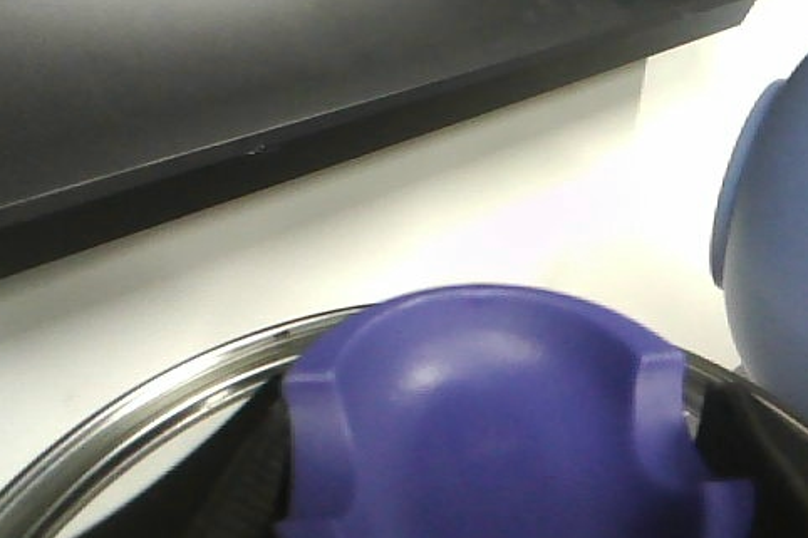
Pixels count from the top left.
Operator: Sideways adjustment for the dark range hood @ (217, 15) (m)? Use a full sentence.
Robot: For the fingers to line up with the dark range hood @ (217, 15), the hand should shift 0.099 m to the left.
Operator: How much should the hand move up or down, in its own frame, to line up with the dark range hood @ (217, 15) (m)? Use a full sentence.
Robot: In the gripper's own frame, the vertical correction needed to align with the dark range hood @ (217, 15) is 0.031 m up.
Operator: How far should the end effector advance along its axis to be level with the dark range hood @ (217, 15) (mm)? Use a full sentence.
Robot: To be level with the dark range hood @ (217, 15), the gripper must still advance 196 mm.
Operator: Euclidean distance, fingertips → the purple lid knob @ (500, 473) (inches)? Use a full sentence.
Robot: The separation between the fingertips and the purple lid knob @ (500, 473) measures 0.6 in.
